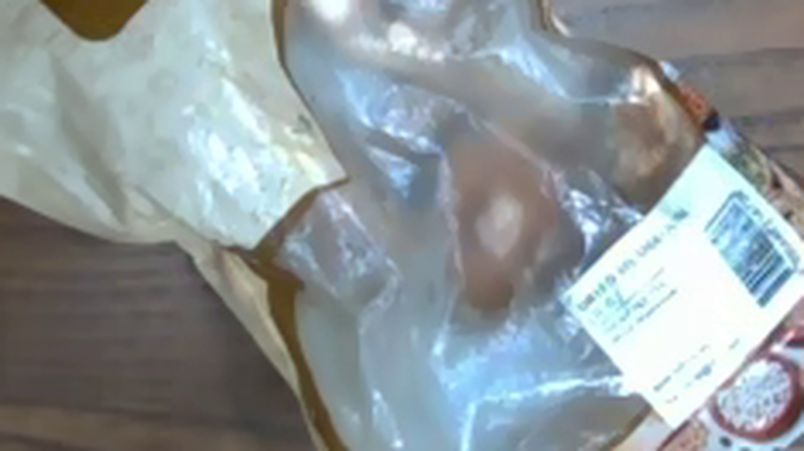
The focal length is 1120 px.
Question: Before I do anything, I need to know how wide the label is. No need to be exact.
Answer: 48 millimetres

Question: I need the actual distance from the snack bag near (217,1) to the label near (692,275), not the on-screen one. No need to be exact.
Answer: 111 millimetres

